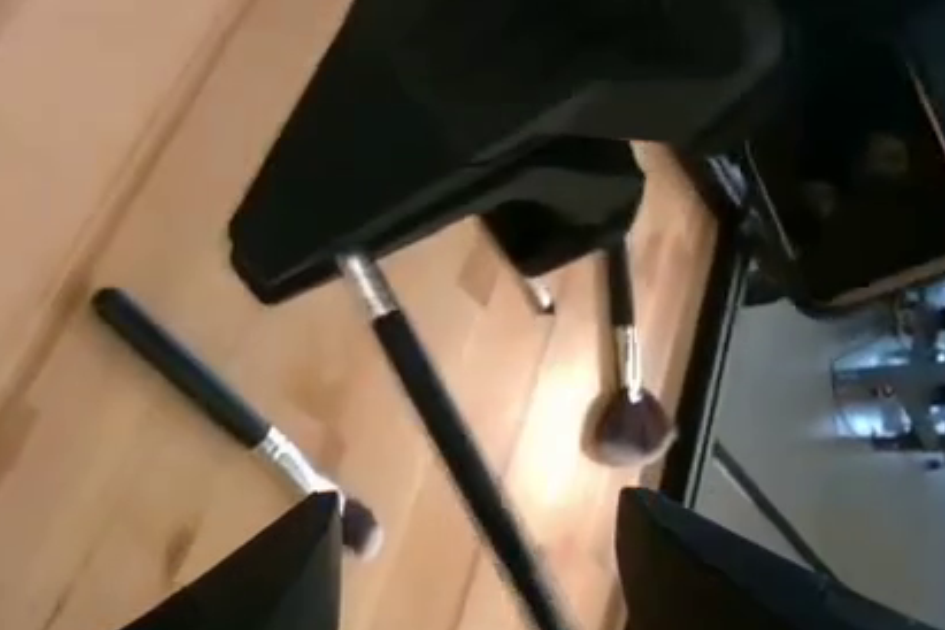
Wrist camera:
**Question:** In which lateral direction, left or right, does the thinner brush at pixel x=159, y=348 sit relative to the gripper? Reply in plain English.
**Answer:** To center on the thinner brush at pixel x=159, y=348, the arm must translate left.

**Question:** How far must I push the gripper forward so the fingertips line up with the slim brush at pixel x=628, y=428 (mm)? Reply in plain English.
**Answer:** The gripper's remaining advance to be level with the slim brush at pixel x=628, y=428 is 303 mm.

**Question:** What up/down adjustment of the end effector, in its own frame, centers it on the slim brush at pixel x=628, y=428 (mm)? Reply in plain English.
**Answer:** The up/down move of the end effector in its own frame that lines it up with the slim brush at pixel x=628, y=428 is 112 mm down.

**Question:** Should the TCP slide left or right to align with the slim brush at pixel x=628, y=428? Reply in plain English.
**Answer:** In the photo, the slim brush at pixel x=628, y=428 is found to the right of the gripper.

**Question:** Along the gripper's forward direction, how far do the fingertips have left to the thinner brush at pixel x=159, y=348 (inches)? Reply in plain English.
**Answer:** In the gripper's forward direction, the gap from the tips to the thinner brush at pixel x=159, y=348 measures 5.5 in.

